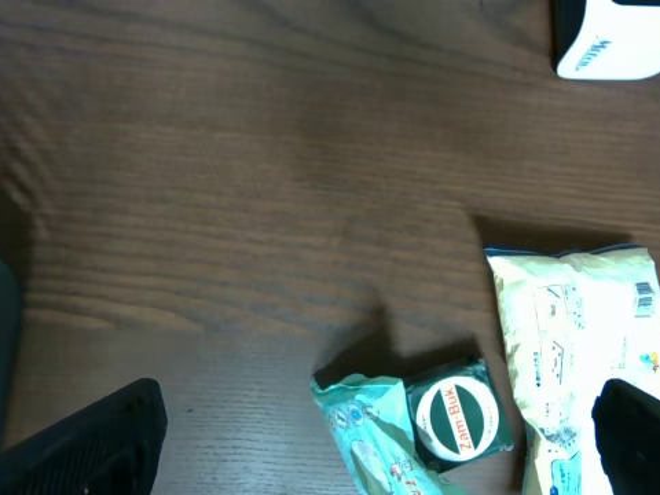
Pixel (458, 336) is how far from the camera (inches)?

12in.

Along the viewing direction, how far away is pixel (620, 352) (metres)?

0.27m.

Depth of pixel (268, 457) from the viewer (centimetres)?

31cm.

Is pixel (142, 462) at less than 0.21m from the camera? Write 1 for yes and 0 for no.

1

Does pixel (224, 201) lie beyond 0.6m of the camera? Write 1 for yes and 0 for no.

0

